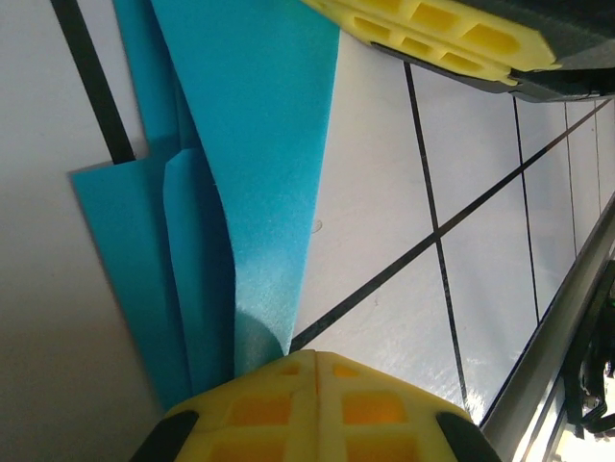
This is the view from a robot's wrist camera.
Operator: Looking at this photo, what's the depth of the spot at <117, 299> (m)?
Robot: About 0.067 meters from the camera.
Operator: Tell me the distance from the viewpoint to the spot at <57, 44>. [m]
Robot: It's 0.060 meters away.
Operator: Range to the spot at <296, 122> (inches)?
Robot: 3.6 inches, roughly.
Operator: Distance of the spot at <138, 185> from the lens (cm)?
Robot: That's 6.9 centimeters.
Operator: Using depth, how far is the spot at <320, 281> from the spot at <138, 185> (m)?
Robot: Roughly 0.053 meters in a straight line.
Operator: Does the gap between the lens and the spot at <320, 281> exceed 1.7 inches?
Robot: Yes.
